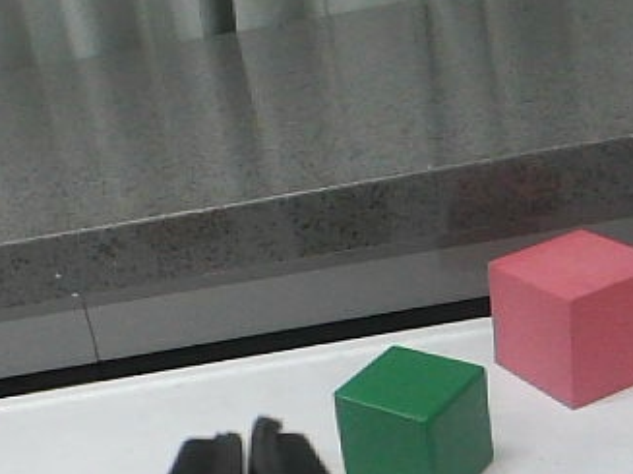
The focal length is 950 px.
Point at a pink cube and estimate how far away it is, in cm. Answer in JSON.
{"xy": [579, 300], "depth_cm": 43.6}
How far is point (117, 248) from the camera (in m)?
0.523
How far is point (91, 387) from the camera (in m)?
0.550
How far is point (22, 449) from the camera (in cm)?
50.3
